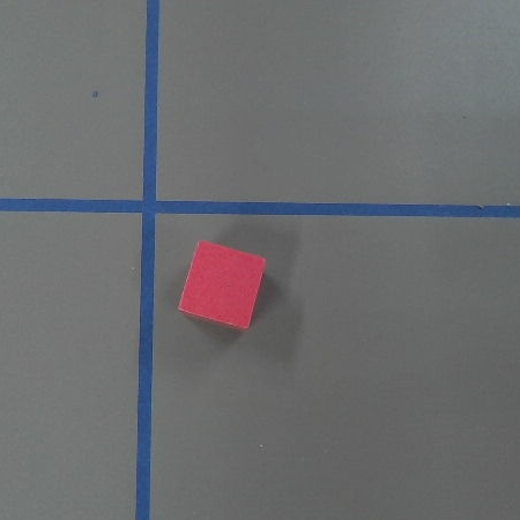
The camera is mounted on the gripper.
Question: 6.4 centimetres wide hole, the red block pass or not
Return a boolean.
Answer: True

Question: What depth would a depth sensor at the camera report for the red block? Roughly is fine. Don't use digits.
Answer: Thirty-seven centimetres

